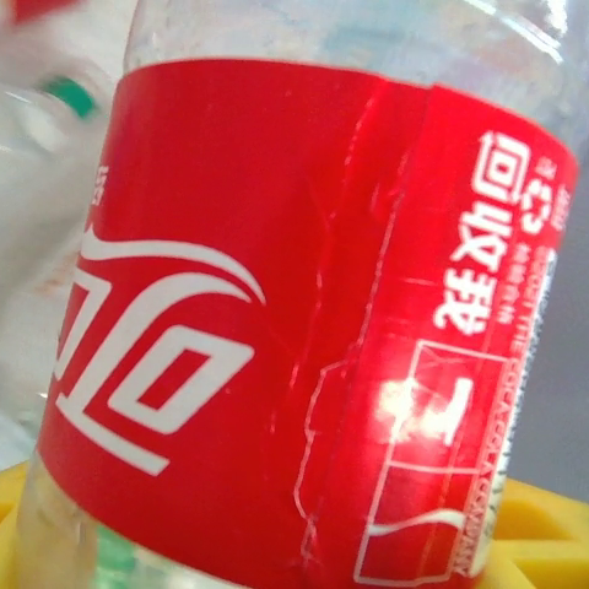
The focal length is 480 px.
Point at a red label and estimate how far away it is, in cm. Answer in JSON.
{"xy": [322, 244], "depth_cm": 4.7}
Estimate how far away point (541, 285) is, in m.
0.053
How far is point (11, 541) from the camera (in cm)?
6.0
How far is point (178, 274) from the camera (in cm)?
5.0
